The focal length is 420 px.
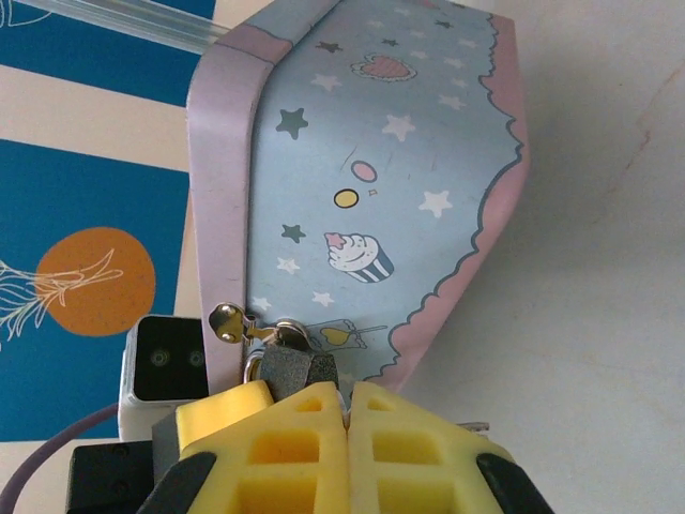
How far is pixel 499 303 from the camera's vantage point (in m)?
0.20

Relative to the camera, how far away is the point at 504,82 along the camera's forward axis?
0.11 m

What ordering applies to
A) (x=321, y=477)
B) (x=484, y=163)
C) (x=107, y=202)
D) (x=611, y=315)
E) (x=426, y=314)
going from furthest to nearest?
(x=107, y=202) > (x=611, y=315) > (x=426, y=314) > (x=484, y=163) > (x=321, y=477)

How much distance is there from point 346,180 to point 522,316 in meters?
0.12

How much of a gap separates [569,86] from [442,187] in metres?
0.12

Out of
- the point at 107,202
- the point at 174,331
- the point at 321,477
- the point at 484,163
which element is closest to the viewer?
the point at 321,477

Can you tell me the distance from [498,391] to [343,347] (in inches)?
3.69

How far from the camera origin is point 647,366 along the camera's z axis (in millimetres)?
132

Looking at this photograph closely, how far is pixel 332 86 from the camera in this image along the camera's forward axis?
9.2cm

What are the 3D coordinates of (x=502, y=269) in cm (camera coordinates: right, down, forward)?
(7.7, 0.7, 19.6)

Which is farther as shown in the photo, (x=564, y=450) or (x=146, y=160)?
(x=146, y=160)

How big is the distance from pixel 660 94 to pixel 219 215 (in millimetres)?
148

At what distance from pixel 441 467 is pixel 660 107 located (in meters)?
0.14

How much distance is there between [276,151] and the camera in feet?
0.30

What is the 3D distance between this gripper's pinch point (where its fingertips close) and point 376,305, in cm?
3.4

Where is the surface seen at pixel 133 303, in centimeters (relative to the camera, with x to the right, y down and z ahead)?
(-31.2, 7.3, 63.2)

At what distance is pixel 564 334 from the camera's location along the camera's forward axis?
0.16 metres

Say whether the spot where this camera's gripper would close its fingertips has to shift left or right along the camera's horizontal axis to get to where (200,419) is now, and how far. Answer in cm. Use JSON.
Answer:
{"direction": "left", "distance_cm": 4.5}

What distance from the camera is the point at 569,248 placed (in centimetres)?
16.4

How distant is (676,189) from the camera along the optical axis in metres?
0.13

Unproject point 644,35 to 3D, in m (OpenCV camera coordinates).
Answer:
(0.108, -0.077, 0.147)

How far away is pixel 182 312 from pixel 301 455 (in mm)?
632

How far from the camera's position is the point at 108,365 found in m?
0.61

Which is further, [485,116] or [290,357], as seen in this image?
[290,357]

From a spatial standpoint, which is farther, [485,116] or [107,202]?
[107,202]

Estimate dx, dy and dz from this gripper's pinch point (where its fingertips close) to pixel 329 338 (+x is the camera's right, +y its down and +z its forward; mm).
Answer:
(-5, -7, 41)

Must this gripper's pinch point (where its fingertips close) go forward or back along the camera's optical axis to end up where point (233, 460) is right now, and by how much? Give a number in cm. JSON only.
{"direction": "back", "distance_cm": 3.1}
